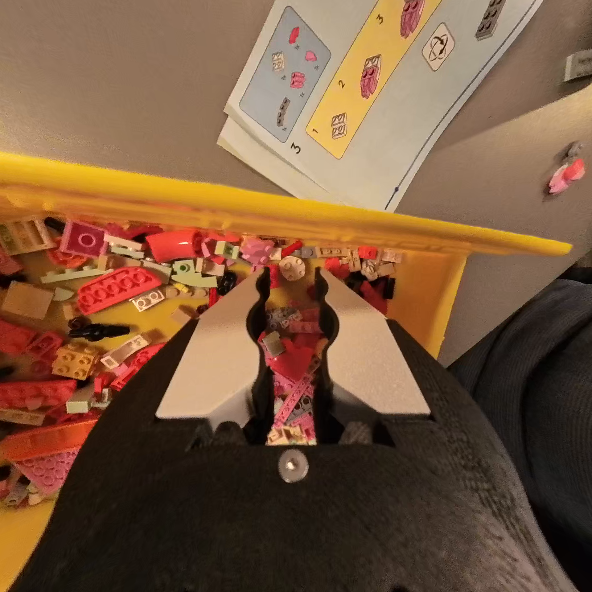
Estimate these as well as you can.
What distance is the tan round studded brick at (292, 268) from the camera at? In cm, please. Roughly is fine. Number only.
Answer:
16
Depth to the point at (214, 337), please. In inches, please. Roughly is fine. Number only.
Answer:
3
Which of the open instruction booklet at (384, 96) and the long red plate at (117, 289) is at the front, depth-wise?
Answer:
long red plate
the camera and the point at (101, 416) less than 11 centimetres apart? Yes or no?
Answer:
yes
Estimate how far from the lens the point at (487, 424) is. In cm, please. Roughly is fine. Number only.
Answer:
6
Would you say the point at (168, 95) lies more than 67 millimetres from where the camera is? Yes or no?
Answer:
yes
